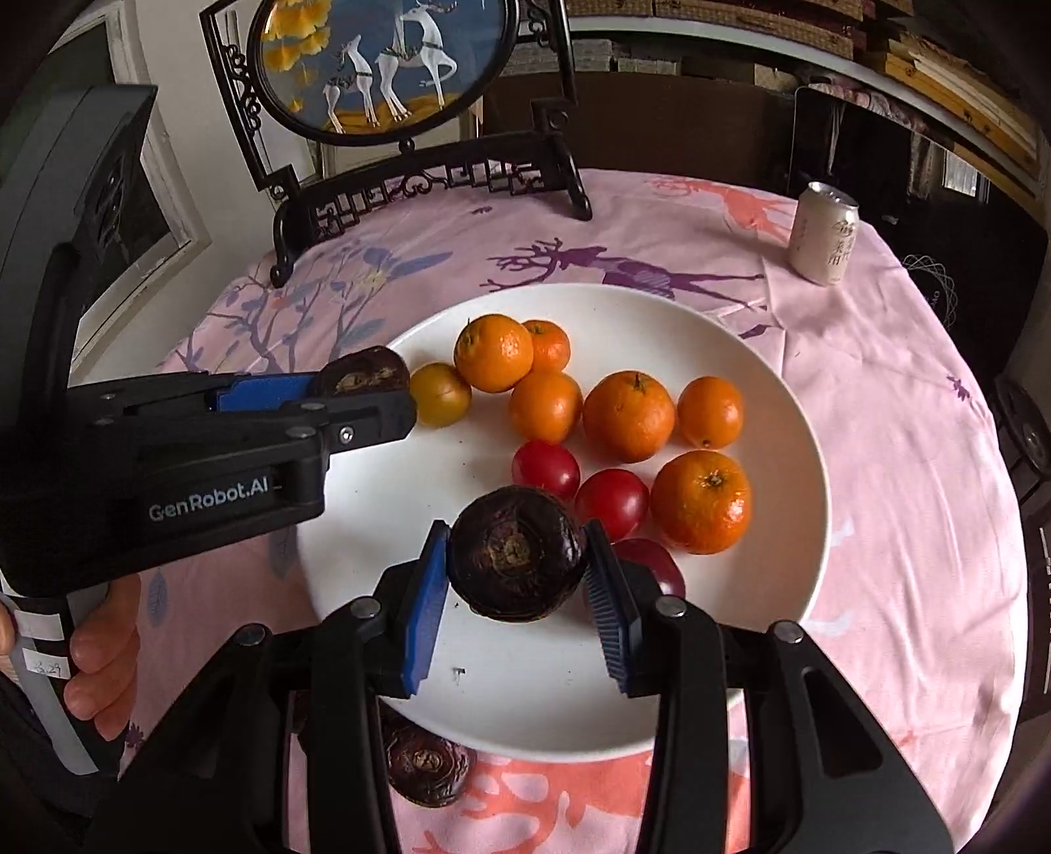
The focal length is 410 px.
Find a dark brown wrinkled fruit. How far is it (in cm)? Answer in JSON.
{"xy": [516, 544], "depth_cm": 10.2}
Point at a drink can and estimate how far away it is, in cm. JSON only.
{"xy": [822, 238], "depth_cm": 25.5}
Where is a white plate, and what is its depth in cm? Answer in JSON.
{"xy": [527, 692], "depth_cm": 13.6}
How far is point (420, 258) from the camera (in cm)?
36.9
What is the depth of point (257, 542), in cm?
20.0
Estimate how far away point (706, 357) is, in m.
0.217
